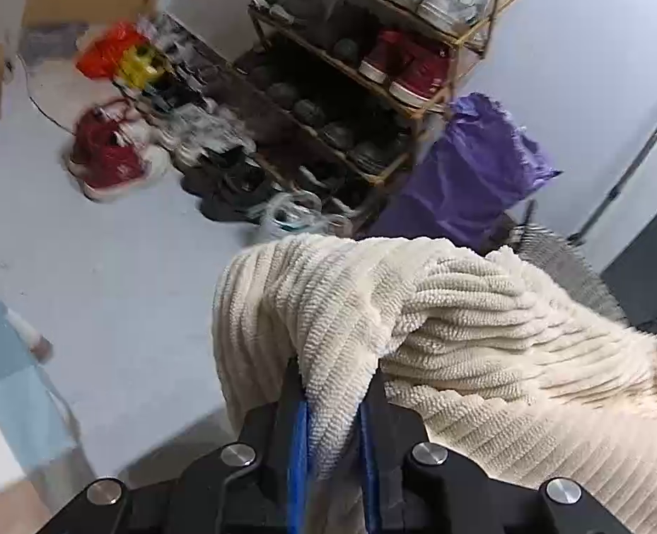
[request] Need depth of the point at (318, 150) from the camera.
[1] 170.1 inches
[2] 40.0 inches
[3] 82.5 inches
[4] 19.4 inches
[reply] 2
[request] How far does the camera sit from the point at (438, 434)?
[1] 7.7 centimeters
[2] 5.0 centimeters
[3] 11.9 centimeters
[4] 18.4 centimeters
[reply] 3
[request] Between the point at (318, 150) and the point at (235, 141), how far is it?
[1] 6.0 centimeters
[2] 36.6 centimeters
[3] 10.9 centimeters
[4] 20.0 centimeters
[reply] 4
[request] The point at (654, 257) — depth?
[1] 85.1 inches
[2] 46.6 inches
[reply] 2
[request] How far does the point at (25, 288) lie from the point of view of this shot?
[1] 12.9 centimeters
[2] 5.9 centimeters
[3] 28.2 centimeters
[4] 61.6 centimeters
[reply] 4
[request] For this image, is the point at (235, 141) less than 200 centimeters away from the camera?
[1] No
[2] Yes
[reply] 2
